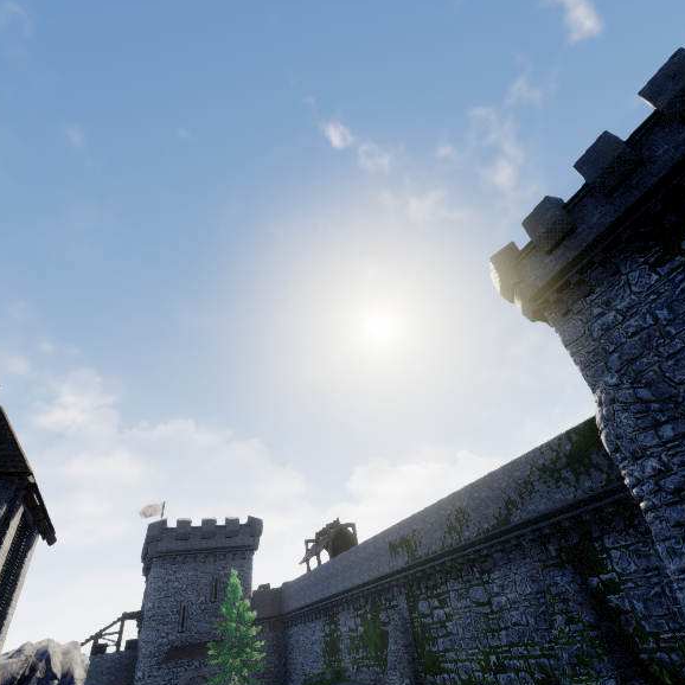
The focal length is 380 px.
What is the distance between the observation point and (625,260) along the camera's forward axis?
12210mm

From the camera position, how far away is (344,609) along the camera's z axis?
1221 inches

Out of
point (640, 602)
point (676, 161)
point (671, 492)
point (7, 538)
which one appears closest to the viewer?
point (671, 492)

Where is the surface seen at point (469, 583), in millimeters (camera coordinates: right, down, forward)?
(6685, 12582, 19891)

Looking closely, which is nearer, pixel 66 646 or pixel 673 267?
pixel 673 267

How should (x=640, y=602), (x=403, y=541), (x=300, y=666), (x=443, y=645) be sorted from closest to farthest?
(x=640, y=602) → (x=443, y=645) → (x=403, y=541) → (x=300, y=666)

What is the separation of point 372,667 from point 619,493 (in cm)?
2250

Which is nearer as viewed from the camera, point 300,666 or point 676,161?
point 676,161

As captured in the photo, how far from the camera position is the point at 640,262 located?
11772 mm

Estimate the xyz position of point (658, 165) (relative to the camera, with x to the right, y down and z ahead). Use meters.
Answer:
(9.62, -5.40, 11.26)

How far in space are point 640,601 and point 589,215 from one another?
44.4ft

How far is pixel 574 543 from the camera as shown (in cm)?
1519

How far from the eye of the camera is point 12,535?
12371 mm

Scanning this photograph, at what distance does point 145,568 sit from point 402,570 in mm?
34553

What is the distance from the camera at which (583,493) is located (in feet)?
48.7

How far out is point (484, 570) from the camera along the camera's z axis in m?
19.2

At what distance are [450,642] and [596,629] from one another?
946 cm

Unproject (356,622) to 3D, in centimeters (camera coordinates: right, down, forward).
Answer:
(108, 2128, 2917)

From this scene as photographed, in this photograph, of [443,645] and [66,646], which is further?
[443,645]

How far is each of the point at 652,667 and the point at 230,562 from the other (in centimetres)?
3854

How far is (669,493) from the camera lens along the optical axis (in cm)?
970

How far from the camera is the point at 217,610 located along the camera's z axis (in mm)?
38388

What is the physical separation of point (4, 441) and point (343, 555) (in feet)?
85.7
